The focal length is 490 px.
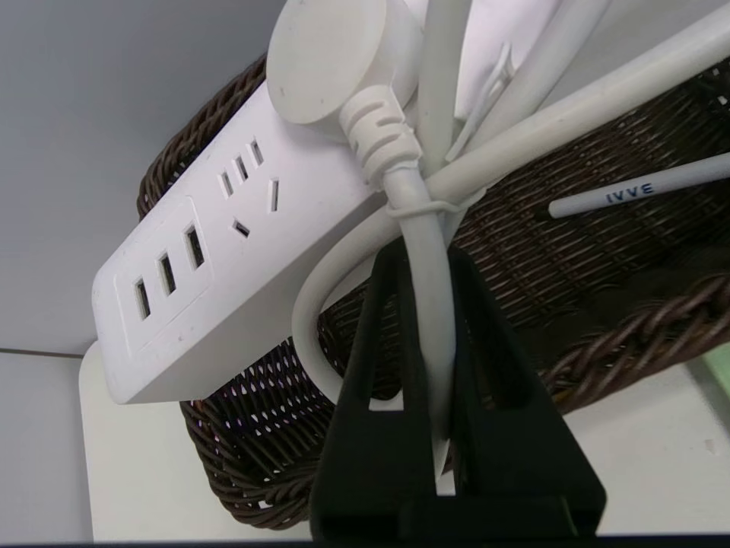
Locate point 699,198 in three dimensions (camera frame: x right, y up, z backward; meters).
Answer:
(0.155, 0.035, -0.221)

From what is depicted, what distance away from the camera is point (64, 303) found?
0.369 m

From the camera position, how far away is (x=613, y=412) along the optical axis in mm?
224

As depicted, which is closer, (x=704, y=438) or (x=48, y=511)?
(x=704, y=438)

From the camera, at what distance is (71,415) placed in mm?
417

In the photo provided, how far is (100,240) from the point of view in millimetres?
321

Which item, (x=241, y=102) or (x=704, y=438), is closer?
(x=704, y=438)

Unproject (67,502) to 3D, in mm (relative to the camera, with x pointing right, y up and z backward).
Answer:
(-230, -176, -384)

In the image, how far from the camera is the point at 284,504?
7.40 inches

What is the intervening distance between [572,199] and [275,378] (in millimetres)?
174

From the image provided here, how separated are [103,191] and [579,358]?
0.872 ft

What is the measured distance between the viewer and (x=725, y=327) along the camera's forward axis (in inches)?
5.22

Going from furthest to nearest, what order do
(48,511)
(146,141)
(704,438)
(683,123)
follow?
(48,511)
(146,141)
(683,123)
(704,438)

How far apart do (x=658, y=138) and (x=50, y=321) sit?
429 mm

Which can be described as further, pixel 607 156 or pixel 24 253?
pixel 24 253

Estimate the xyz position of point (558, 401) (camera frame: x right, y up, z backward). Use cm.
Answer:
(6.0, -3.9, -14.9)

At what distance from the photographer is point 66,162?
260 millimetres

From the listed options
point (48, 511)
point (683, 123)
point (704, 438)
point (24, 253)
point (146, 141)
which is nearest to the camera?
point (704, 438)

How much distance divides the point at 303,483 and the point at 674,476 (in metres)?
0.159

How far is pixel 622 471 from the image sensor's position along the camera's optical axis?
21.7 cm

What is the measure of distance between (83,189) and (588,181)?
0.276 m

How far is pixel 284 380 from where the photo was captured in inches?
10.10

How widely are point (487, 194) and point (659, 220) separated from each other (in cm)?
8.6
